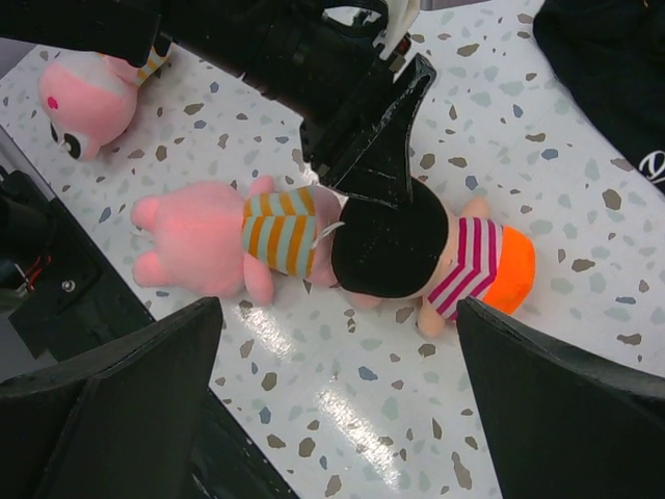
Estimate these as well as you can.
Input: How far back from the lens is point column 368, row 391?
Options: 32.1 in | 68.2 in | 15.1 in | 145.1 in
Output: 15.1 in
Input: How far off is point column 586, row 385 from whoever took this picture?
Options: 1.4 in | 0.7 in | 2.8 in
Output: 2.8 in
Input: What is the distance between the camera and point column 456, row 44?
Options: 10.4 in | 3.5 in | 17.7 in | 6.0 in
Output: 17.7 in
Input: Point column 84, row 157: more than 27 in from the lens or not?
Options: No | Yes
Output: No
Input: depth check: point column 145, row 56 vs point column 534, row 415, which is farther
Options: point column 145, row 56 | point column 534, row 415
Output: point column 145, row 56
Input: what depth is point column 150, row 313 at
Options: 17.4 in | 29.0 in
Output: 17.4 in
